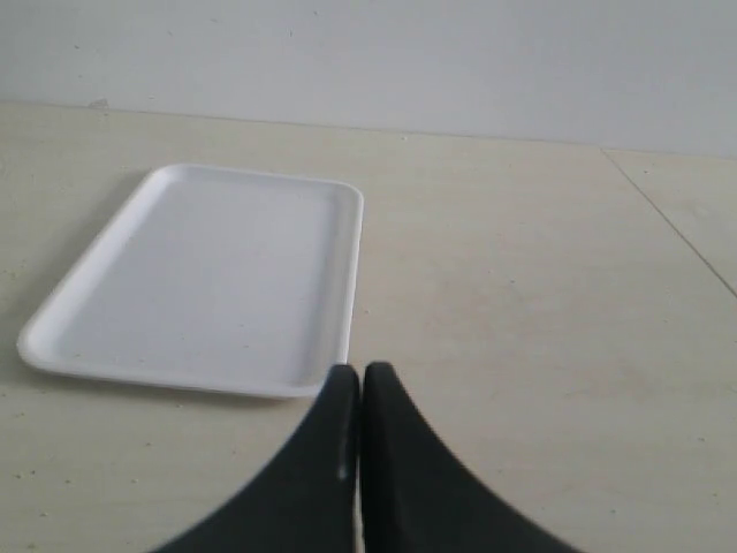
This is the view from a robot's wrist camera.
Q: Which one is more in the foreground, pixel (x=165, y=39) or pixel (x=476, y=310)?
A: pixel (x=476, y=310)
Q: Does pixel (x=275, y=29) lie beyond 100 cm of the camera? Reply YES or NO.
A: NO
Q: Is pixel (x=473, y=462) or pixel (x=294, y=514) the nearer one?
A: pixel (x=294, y=514)
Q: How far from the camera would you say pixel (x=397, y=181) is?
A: 57.7 cm
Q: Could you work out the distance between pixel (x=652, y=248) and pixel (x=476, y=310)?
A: 21.1 cm
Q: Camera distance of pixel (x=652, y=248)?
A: 52.3 cm
